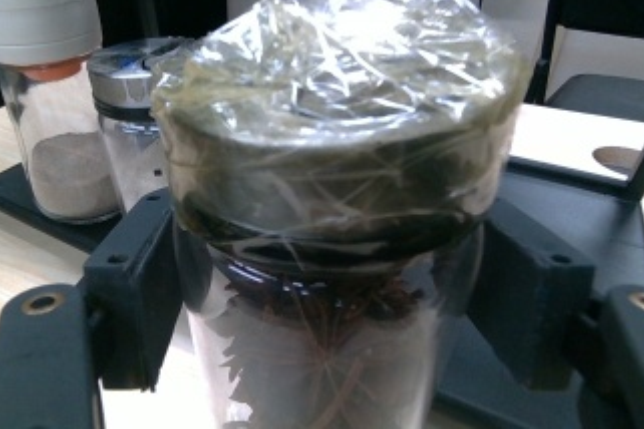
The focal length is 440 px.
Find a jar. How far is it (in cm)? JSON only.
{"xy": [123, 63], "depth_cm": 18.9}
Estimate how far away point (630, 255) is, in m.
0.232
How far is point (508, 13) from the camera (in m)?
1.355
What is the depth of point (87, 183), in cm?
25.0
